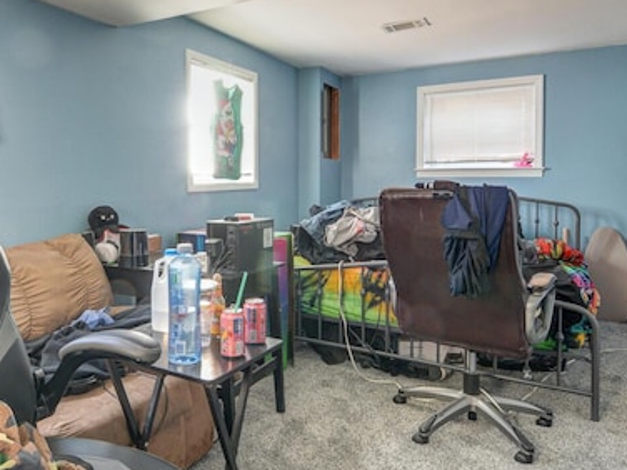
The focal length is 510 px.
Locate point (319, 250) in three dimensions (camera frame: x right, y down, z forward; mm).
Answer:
(21, 105, 3791)

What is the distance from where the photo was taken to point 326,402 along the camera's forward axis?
2.79m

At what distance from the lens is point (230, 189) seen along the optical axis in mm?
4120

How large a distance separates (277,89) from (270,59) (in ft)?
0.95

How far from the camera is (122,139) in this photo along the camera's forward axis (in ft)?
9.86

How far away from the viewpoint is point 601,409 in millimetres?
2898

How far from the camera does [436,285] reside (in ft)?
7.81

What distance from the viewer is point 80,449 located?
1.21m

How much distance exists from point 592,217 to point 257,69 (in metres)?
3.29

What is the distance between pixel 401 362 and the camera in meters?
3.31

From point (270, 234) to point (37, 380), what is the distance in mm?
1946

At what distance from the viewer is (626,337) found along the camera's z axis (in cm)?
427

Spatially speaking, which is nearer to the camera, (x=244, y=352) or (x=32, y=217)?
(x=244, y=352)

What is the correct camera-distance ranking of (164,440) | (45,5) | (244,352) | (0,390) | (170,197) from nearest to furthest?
(0,390), (244,352), (164,440), (45,5), (170,197)

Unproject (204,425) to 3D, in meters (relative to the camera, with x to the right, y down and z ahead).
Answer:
(-0.47, 0.79, 2.16)

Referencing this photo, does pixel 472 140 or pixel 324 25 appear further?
pixel 472 140

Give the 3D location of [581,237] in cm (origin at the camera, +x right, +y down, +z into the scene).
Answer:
(237, -1, 504)

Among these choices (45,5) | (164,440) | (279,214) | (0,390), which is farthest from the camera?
(279,214)

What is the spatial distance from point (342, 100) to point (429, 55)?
1142mm

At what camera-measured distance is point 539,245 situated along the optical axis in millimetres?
4255

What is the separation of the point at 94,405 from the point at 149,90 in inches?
84.4

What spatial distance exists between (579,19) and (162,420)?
13.0 ft

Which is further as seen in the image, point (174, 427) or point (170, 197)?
point (170, 197)
